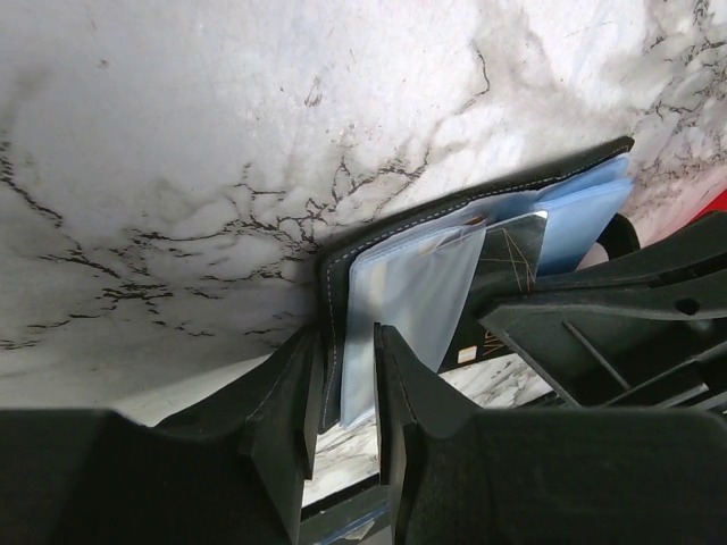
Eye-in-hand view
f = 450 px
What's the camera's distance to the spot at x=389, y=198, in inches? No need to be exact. Around 5 in
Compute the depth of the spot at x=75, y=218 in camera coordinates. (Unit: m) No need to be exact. Around 0.08 m
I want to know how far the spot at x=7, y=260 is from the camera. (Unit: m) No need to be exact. Around 0.08 m
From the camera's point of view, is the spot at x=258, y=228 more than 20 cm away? No
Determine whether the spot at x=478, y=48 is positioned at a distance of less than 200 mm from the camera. Yes
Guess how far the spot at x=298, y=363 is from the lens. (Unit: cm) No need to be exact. Around 11 cm
